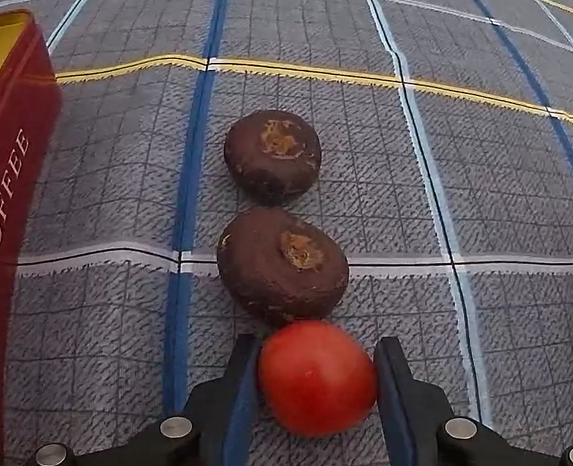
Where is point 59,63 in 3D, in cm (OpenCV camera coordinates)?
(-12.8, -9.4, 19.7)

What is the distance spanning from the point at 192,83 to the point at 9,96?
9.1 centimetres

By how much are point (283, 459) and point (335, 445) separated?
17 mm

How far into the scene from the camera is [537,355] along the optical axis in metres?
0.140

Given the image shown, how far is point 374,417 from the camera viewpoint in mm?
125

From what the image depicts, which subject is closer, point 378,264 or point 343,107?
point 378,264

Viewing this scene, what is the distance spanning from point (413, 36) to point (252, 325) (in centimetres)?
21.3

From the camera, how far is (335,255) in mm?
128

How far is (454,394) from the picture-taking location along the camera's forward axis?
13.0 centimetres

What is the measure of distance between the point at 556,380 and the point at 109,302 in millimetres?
168

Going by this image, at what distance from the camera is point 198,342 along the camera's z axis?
0.132m

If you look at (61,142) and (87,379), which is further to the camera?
(61,142)

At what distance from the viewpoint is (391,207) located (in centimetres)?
16.9

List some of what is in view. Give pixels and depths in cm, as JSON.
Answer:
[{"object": "red tomato", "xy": [317, 377], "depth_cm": 9.9}]

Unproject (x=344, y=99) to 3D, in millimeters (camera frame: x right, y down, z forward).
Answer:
(28, -67, 200)

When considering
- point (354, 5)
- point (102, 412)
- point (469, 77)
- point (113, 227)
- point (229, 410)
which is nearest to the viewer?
point (229, 410)

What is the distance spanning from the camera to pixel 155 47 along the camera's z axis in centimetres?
20.7

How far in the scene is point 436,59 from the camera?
0.232 meters
